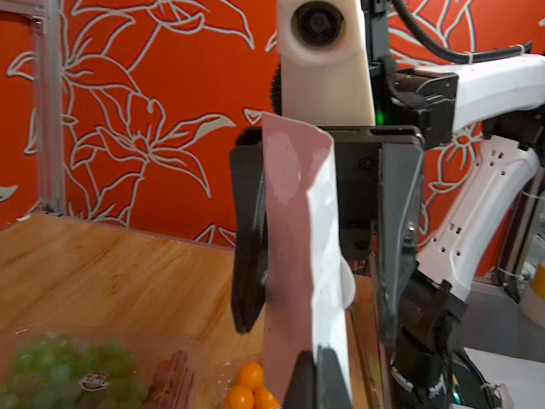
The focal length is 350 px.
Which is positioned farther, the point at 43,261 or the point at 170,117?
the point at 170,117

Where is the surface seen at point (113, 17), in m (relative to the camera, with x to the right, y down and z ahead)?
(-0.325, -0.366, 0.744)

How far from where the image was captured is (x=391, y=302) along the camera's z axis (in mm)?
138

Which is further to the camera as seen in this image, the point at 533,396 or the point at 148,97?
the point at 148,97

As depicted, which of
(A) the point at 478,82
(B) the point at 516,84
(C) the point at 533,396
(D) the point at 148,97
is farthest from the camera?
(D) the point at 148,97

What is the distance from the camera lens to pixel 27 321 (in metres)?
0.541

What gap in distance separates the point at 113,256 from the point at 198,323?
0.772 feet

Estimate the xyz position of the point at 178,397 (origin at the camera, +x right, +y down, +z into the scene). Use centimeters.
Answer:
(-9.0, 17.6, 38.6)

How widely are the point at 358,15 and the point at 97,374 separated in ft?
1.238

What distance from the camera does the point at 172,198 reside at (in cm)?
85.2

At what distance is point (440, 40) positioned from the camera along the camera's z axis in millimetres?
623

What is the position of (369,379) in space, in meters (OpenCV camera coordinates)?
(0.133, 0.216, 0.485)

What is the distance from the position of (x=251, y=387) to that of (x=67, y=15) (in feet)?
2.524

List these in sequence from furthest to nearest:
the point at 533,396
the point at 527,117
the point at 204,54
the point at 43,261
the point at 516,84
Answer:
the point at 204,54
the point at 43,261
the point at 533,396
the point at 527,117
the point at 516,84

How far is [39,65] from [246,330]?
33.28 inches

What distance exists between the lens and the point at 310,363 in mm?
89

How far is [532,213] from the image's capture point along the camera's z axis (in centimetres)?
67.6

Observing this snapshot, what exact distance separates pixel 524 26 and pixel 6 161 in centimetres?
103.4

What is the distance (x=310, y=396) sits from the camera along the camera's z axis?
0.079 meters

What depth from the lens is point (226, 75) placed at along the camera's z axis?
73.7 centimetres

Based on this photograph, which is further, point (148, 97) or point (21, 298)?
point (148, 97)

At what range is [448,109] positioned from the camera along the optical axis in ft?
0.926

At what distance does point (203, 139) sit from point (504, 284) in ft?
2.320
